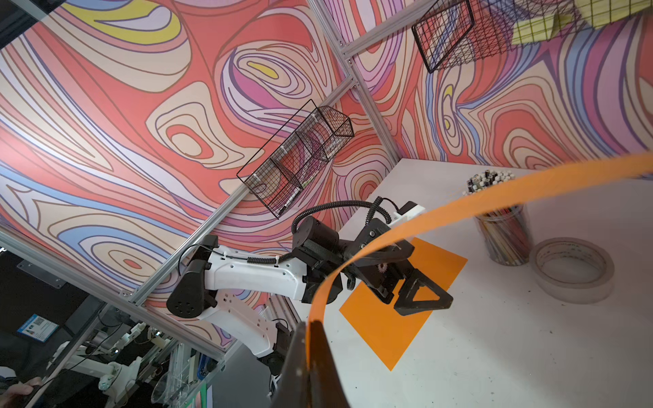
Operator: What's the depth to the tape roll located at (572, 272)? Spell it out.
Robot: Four hundred thirteen millimetres
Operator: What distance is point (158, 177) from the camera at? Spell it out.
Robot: Six hundred sixty-six millimetres
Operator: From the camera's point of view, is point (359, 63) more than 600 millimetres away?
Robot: Yes
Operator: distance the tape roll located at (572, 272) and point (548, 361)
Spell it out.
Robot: One hundred fifty-nine millimetres
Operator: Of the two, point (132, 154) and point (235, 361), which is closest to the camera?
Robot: Point (132, 154)
